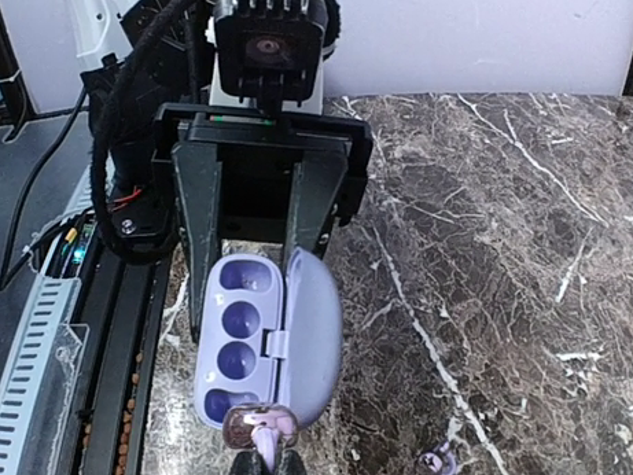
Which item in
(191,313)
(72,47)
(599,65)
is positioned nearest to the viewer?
(191,313)

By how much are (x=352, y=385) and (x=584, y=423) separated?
0.556 feet

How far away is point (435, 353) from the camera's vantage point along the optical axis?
1.071 ft

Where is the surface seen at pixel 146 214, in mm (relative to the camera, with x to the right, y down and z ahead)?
(-162, -22, 429)

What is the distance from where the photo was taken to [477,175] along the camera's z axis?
0.480m

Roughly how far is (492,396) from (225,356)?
222mm

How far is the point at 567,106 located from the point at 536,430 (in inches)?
19.88

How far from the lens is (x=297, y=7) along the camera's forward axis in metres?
0.132

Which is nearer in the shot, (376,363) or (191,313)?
(191,313)

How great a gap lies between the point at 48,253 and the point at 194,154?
30.1 centimetres

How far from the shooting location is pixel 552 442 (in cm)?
26.9

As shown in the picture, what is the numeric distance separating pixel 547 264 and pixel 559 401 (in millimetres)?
135

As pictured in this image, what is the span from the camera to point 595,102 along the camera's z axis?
2.033 feet

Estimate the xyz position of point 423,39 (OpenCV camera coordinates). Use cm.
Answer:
(15.8, -28.1, 62.4)

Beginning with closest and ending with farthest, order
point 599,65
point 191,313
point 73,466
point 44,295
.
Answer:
1. point 191,313
2. point 73,466
3. point 44,295
4. point 599,65

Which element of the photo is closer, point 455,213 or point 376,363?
point 376,363

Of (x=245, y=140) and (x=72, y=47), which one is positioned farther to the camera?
(x=72, y=47)

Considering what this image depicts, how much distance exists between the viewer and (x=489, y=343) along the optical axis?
330 mm

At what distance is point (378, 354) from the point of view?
327 millimetres

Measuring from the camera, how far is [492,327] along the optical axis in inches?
13.40

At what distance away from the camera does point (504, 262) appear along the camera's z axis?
0.389 meters

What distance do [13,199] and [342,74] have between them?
471mm

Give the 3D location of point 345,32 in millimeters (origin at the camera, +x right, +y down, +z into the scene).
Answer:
(44, -281, 606)
